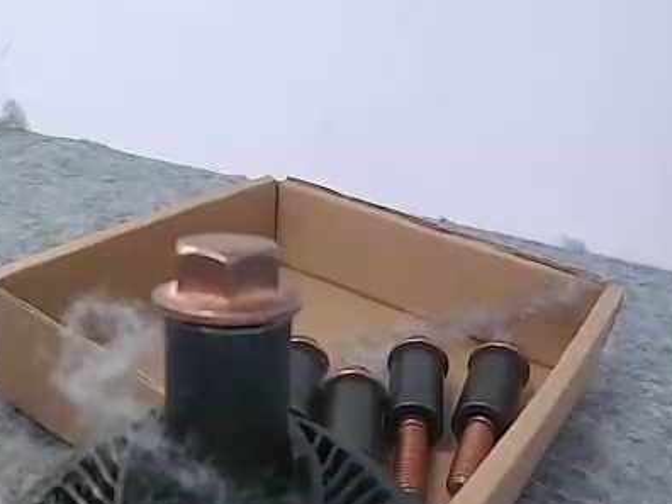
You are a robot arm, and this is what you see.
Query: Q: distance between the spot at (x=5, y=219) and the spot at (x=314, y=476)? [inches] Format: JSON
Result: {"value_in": 12.1}
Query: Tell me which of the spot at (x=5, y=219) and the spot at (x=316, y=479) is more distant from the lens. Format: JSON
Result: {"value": "spot at (x=5, y=219)"}
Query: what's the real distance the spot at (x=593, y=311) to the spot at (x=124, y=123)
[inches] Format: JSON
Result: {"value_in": 12.6}
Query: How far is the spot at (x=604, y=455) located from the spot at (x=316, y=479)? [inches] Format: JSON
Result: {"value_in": 7.2}
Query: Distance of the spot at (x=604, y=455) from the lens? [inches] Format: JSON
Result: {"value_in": 10.1}
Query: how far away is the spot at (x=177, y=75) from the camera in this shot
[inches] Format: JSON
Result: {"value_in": 17.7}
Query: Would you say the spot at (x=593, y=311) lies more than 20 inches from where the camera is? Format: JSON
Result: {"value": false}
